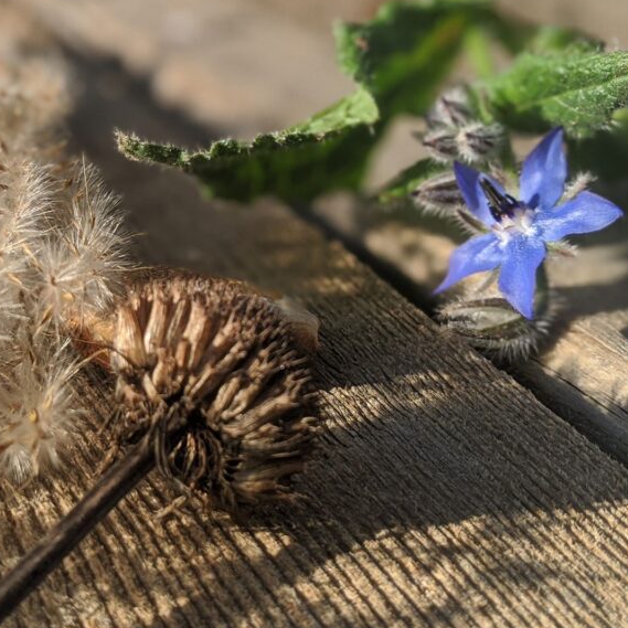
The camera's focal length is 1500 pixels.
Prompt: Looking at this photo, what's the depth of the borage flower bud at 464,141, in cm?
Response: Somewhere near 21.3 centimetres.

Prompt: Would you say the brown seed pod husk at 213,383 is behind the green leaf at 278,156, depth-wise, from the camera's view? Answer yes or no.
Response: No.

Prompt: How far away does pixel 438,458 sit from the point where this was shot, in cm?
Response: Roughly 19.7 centimetres from the viewpoint.

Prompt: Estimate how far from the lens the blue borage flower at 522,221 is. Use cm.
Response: Around 20.7 centimetres.

